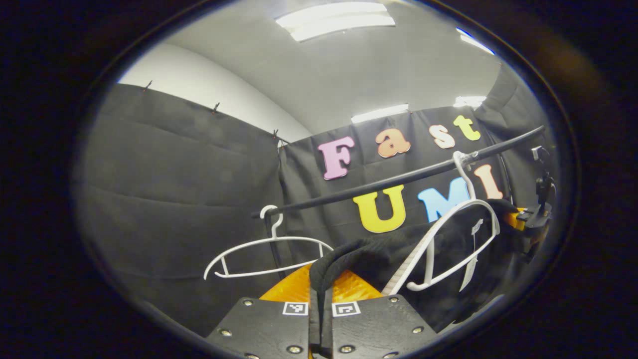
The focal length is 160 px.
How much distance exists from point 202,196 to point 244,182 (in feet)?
1.078

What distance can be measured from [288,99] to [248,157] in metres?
1.782

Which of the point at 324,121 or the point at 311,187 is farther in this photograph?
the point at 324,121

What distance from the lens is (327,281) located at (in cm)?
8.5

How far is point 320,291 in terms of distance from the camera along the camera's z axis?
77mm

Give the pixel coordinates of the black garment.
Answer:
(379, 254)

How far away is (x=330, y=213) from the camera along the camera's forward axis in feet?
3.407

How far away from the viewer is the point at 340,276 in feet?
0.314

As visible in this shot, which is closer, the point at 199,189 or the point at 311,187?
the point at 199,189

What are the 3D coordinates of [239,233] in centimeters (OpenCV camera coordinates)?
(-42.6, 32.0, 75.0)

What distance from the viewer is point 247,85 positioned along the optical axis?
170.3cm

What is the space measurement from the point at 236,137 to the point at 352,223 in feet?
3.447

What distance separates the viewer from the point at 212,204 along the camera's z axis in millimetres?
681

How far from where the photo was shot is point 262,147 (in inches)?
48.79

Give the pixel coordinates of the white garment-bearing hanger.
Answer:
(455,239)

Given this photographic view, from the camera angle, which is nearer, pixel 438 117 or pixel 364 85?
pixel 438 117

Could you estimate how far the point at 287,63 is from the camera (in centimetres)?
154.4

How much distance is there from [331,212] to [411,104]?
9.026ft

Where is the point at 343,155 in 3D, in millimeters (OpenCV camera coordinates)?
(188, -223, 1186)

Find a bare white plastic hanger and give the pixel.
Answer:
(263, 252)

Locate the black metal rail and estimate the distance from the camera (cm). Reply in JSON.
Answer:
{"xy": [398, 178], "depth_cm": 25.8}
